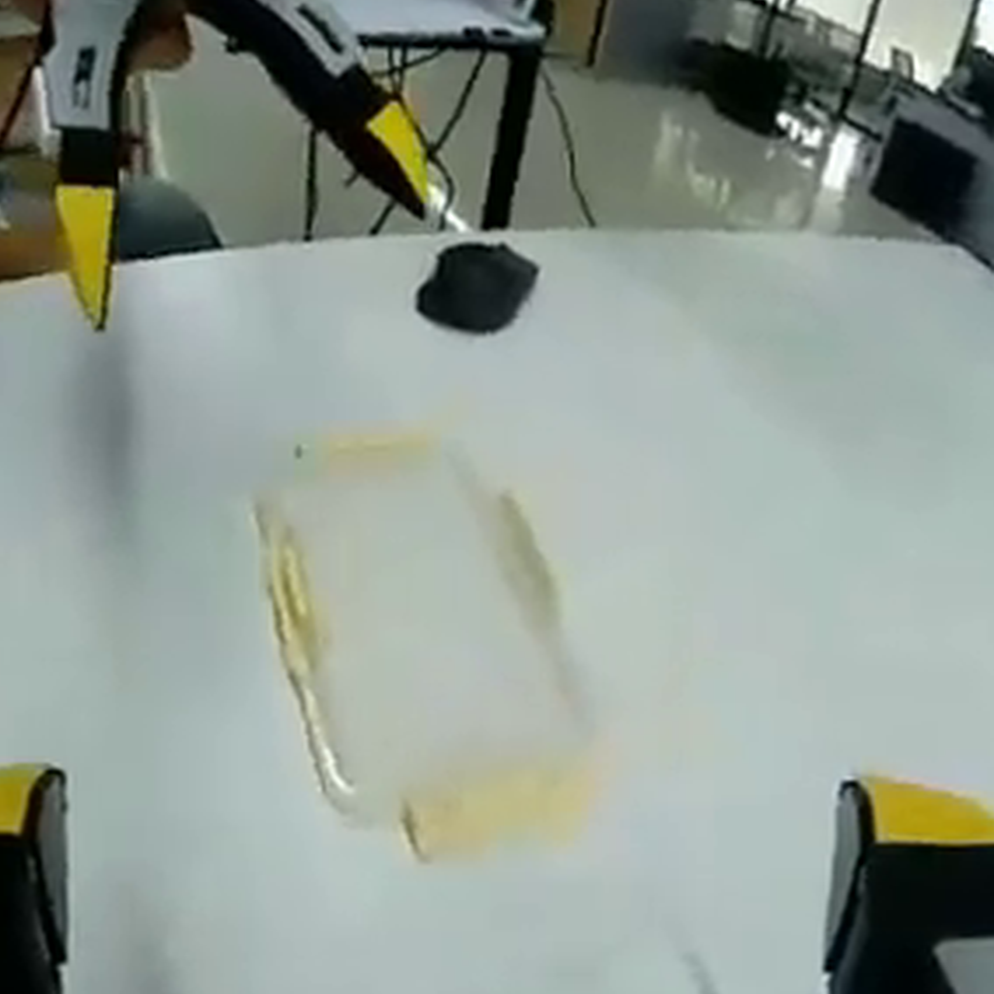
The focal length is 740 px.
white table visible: true
